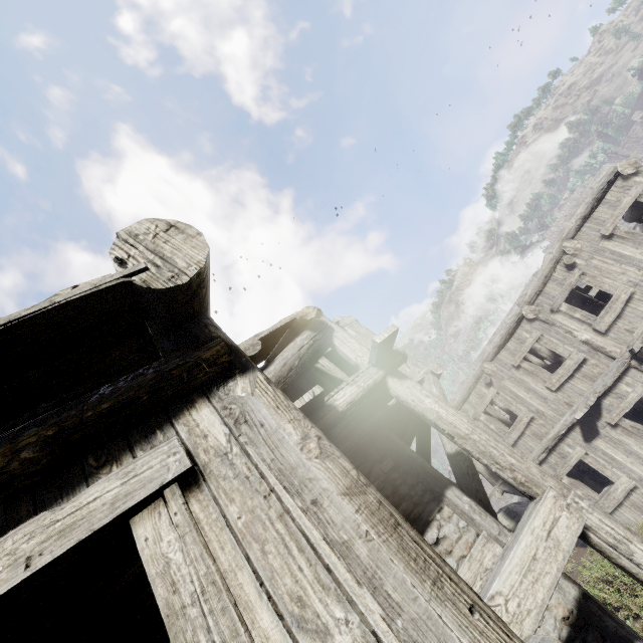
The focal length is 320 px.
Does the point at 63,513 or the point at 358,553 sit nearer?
the point at 358,553

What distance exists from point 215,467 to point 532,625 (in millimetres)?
3430

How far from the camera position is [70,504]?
1499 mm

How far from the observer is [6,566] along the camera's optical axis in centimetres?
134

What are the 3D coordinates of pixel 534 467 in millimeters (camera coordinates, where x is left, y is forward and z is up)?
(-2655, 3998, -1818)

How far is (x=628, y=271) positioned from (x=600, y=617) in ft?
26.7

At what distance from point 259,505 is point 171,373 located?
38.6 inches

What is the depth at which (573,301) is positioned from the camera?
53.8ft

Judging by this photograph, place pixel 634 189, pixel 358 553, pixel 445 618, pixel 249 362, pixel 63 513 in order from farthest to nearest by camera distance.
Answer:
pixel 634 189 > pixel 249 362 > pixel 63 513 > pixel 358 553 > pixel 445 618

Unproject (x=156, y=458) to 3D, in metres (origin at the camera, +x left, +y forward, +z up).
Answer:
(0.85, 1.66, -0.71)

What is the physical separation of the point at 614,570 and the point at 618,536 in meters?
7.00

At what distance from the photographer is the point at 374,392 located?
6.02 m

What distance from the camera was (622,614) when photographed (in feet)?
23.3

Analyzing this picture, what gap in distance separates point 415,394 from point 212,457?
3.70 metres

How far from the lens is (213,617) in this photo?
4.04 ft

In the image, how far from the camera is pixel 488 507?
5789mm

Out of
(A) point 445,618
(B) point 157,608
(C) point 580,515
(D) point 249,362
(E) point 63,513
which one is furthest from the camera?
(B) point 157,608

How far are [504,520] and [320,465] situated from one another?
1790 centimetres

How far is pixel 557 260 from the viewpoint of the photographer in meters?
9.66

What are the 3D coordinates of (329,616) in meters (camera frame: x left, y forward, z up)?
(-0.03, 1.25, -1.15)

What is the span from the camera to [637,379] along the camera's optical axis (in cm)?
865

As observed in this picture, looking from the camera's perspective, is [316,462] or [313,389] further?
[313,389]

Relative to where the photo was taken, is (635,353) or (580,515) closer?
(580,515)
